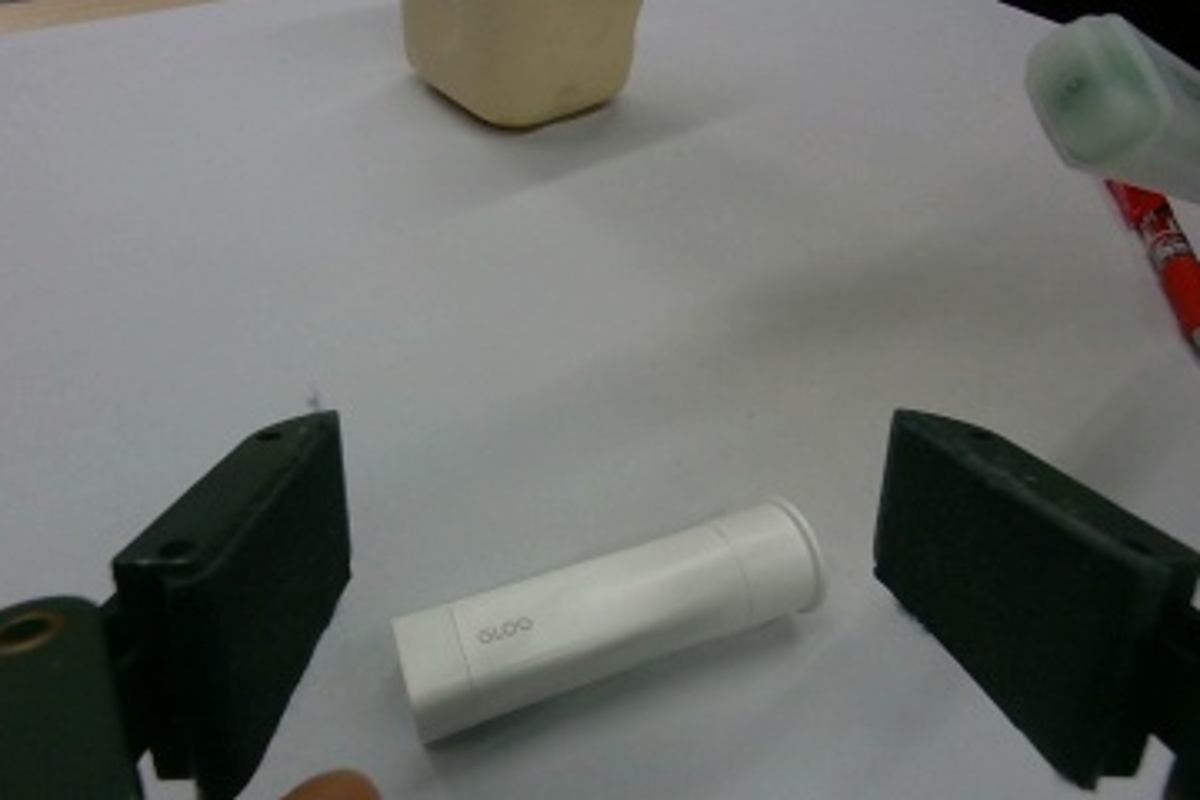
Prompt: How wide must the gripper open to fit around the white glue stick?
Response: 2.2 centimetres

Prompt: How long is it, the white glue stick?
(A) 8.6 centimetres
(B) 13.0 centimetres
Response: A

